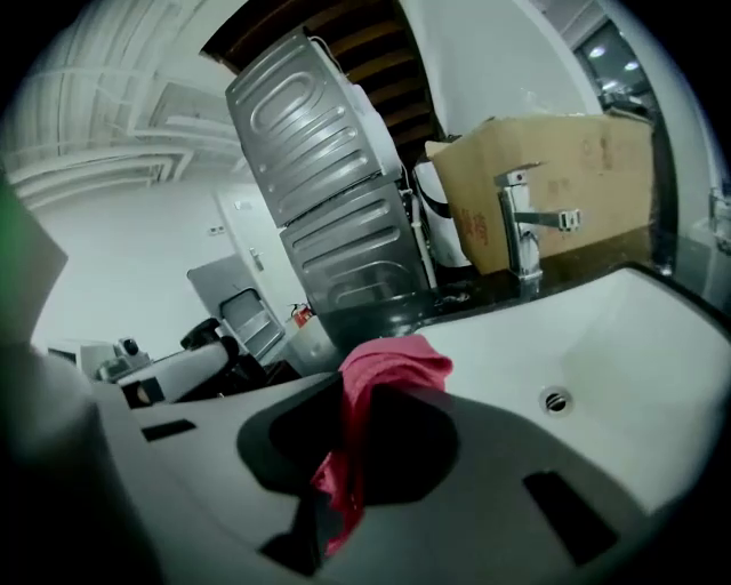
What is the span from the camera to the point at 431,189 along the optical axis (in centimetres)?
99.6

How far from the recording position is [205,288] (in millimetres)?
1286

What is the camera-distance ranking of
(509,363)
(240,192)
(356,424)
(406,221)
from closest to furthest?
(356,424)
(509,363)
(406,221)
(240,192)

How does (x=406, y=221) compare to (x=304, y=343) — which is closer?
(x=304, y=343)

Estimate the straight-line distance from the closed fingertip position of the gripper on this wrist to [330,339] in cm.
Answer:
22.5

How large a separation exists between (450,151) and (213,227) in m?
2.320

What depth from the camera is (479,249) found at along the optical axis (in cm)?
44.3

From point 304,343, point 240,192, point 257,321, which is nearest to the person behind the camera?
point 304,343

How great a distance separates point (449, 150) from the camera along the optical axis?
14.19 inches

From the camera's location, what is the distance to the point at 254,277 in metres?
1.990

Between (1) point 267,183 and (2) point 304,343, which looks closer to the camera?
(2) point 304,343

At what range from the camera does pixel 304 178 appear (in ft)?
1.772

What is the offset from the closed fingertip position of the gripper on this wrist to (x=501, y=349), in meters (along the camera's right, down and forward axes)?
(0.175, 0.014, 0.052)

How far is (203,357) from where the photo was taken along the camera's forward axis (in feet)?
0.320

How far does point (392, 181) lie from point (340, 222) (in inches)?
8.61

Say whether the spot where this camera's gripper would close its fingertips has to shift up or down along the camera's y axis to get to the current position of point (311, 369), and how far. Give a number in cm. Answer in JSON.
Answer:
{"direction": "down", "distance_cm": 7.6}

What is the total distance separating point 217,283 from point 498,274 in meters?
1.977

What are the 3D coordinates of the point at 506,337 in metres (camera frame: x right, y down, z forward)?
(0.183, 0.057, 0.168)

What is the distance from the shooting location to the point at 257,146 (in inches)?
20.37

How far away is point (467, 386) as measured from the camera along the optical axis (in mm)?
144

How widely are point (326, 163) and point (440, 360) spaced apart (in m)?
0.641

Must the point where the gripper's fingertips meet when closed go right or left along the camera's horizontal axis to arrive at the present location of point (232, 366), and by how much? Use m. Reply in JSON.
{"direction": "left", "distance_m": 0.093}

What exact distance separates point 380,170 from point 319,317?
18.98 inches

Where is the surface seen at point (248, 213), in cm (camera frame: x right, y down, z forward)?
(-151.4, -109.6, 206.7)

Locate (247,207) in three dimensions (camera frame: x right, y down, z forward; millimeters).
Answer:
(-1548, -1190, 2066)

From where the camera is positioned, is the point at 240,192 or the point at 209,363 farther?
the point at 240,192

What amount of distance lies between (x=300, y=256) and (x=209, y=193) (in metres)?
2.100
